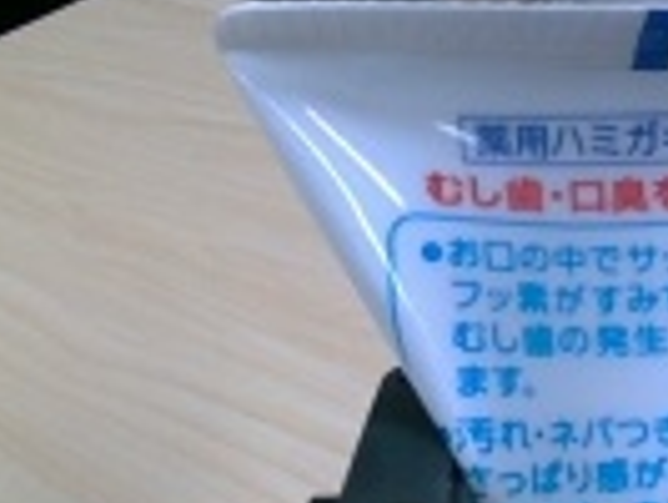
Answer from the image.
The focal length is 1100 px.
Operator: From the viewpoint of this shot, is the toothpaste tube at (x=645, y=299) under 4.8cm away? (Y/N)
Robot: N
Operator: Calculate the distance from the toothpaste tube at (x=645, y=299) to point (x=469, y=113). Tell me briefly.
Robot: Measured point to point, the toothpaste tube at (x=645, y=299) and point (x=469, y=113) are 1.9cm apart.
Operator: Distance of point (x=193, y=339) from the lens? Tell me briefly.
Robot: The camera is separated from point (x=193, y=339) by 36.4cm.
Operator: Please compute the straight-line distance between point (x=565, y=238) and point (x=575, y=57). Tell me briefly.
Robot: The direct distance between point (x=565, y=238) and point (x=575, y=57) works out to 1.3cm.
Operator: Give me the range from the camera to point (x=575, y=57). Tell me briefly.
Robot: The distance from the camera to point (x=575, y=57) is 7.9cm.
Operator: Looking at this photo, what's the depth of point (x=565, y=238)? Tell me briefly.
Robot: Looking through the camera, point (x=565, y=238) is about 8.0cm away.
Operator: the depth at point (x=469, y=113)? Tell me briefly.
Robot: The distance between the lens and point (x=469, y=113) is 8.1cm.
